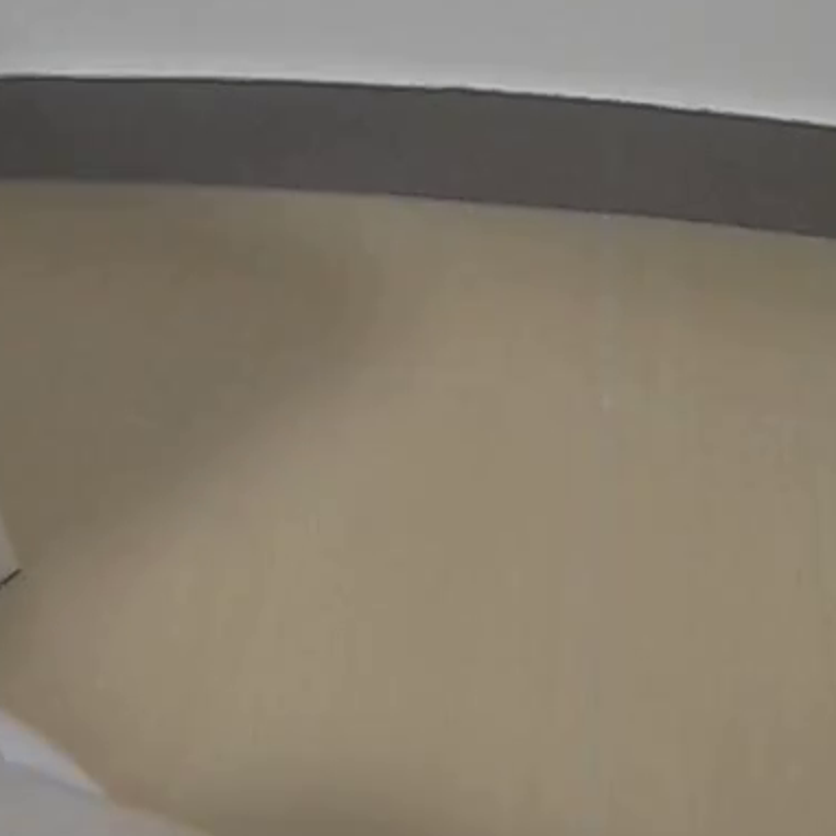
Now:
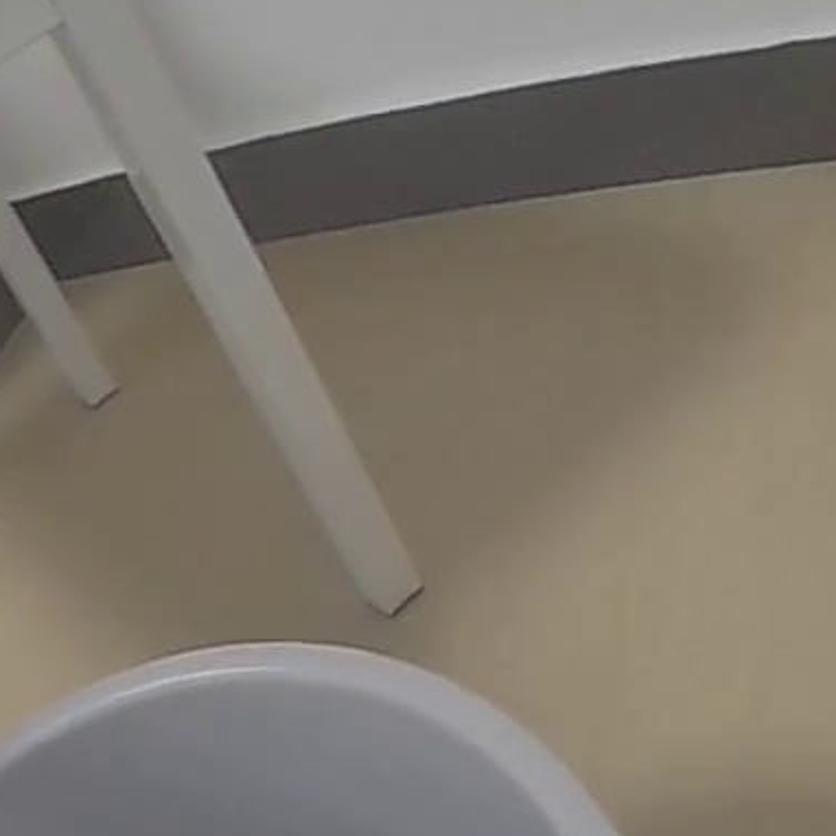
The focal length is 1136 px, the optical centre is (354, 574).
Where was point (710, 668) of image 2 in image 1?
[286, 681]
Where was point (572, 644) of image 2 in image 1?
[158, 643]
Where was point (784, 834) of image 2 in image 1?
out of view
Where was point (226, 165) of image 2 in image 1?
out of view
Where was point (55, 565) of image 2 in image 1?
out of view
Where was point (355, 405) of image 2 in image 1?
out of view
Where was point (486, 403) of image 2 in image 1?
[104, 389]
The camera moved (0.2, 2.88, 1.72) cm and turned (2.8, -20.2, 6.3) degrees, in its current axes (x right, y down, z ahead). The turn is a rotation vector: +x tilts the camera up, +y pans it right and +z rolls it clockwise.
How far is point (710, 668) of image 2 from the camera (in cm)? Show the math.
Match in image 1: (286, 681)
Lens distortion: too large to triangulate
Estimated depth ~ 51.6 cm
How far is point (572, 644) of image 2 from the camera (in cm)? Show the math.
Match in image 1: (158, 643)
Lens distortion: small
Without the rotation = (158, 643) rotated by (-2.8, 20.2, -6.3) degrees = (574, 699)
Parallax in y = 699 - 644 = 55 px
Pixels from centre = 699 - 574 = 125 px
Depth = (focal length * move down - pixels from centre * move ahead) / parallax = (1136 * 2.88 - 125 * 1.72) / 55 = (3271.68 - 215) / 55 = 3056.68 / 55 = 55.6 cm
